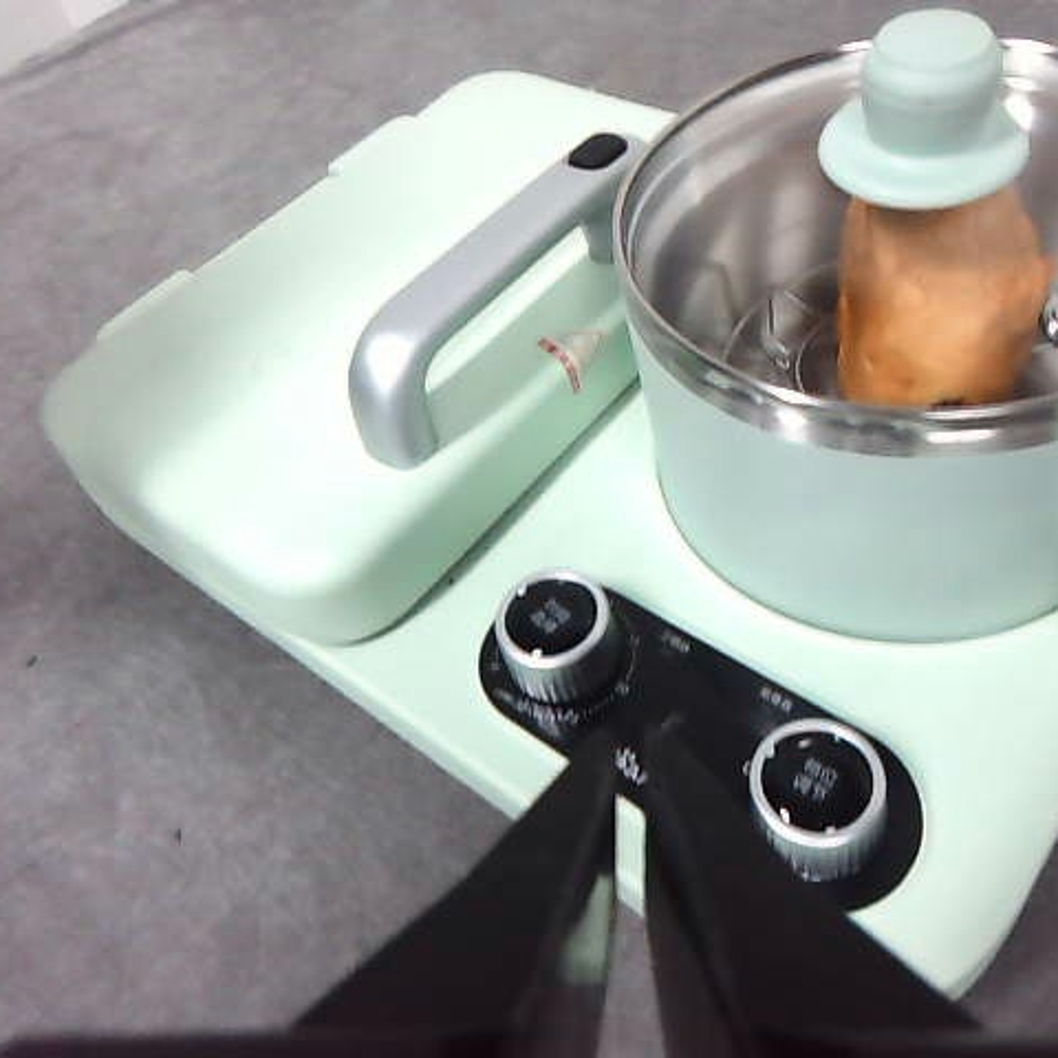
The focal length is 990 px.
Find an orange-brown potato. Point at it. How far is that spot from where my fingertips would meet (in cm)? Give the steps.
Where the fingertips would meet: pixel (633, 764), depth ≈ 12.3 cm
Orange-brown potato: pixel (944, 287), depth ≈ 25.1 cm
Ahead = object depth - fingertip depth = 25.1 - 12.3 = 12.8 cm
Right of the fingertips ≈ 7.9 cm
Down from the fingertips ≈ -9.0 cm
Straight-line distance = sqrt(ahead^2 + right^2 + down^2) = sqrt(12.8^2 + 7.9^2 + (-9.0)^2) = 17.5 cm
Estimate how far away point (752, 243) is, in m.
0.315
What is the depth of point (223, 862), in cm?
32.6
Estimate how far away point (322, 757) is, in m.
0.345
